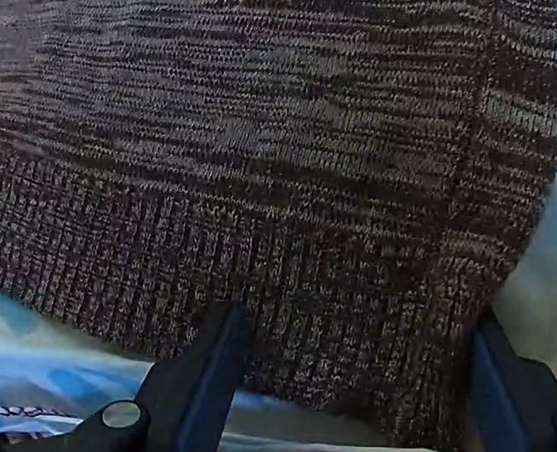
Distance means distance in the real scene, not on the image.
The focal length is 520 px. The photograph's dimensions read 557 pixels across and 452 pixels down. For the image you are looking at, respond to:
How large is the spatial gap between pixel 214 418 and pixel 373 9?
104 millimetres

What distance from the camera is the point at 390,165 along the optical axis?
116 mm

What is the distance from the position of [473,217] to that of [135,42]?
0.111 meters

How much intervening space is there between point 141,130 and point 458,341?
0.322ft

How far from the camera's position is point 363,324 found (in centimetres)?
11.1

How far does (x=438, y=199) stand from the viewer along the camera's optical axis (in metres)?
0.110

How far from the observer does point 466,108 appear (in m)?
0.112

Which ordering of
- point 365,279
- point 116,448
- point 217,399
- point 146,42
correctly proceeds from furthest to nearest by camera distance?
point 146,42
point 365,279
point 217,399
point 116,448

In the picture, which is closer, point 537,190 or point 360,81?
point 537,190

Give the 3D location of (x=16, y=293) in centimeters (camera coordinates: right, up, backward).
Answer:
(-7.8, -2.1, -14.0)

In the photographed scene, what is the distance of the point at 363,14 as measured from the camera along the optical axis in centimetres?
12.7

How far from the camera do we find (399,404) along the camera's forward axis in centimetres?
10.4

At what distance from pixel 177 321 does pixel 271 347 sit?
0.024 metres

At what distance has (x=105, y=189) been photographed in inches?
5.46

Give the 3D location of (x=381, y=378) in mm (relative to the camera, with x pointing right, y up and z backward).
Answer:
(21, -33, -108)

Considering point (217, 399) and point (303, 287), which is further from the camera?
point (303, 287)

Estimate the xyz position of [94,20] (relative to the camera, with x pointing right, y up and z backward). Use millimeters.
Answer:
(-64, 67, -160)

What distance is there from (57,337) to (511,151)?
12.7cm

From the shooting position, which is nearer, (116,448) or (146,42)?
(116,448)

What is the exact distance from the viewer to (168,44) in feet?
0.477

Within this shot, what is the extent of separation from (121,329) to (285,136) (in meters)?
0.064

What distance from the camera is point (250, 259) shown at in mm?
122

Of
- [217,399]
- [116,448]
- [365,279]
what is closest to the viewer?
[116,448]
